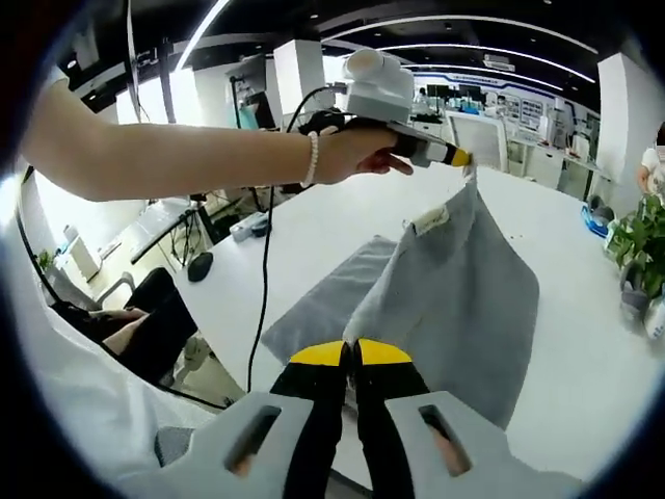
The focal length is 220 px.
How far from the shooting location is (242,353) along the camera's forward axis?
0.290 meters

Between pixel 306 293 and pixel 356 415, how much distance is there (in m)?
0.228

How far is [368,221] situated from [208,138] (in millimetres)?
457

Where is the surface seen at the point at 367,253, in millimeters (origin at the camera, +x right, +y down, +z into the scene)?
(49, 19, 461)

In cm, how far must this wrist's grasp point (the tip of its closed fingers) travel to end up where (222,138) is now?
18.0

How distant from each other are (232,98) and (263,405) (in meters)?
2.039

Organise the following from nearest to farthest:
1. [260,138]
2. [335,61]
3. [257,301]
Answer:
1. [260,138]
2. [257,301]
3. [335,61]

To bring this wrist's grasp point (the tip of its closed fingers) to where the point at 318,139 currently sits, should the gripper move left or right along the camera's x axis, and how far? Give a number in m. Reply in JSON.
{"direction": "left", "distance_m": 0.036}

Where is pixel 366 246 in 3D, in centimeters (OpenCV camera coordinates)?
(4.8, 0.6, 48.0)

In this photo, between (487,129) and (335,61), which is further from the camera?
(335,61)

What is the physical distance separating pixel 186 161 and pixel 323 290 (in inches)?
12.13

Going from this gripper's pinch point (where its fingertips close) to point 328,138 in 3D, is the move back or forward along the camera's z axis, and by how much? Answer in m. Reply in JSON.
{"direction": "forward", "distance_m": 0.069}

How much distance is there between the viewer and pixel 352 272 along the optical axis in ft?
1.371

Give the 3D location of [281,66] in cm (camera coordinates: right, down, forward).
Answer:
(-130.7, -369.5, 332.0)

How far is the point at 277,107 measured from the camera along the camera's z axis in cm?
400.6

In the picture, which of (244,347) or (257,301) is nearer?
(244,347)

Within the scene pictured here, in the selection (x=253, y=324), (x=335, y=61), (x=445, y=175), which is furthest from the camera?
(x=335, y=61)

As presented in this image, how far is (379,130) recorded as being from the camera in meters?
0.204

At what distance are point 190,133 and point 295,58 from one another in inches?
182.52

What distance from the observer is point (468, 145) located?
109.9 centimetres

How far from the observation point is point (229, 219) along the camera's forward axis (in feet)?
7.794

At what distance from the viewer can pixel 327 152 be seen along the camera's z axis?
0.197m

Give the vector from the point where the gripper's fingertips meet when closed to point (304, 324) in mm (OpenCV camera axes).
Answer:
(-74, 73, 203)

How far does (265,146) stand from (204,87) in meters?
4.877

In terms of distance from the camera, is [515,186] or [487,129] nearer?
[515,186]

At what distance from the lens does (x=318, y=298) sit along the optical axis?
374mm

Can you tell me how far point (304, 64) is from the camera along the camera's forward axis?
3.258 metres
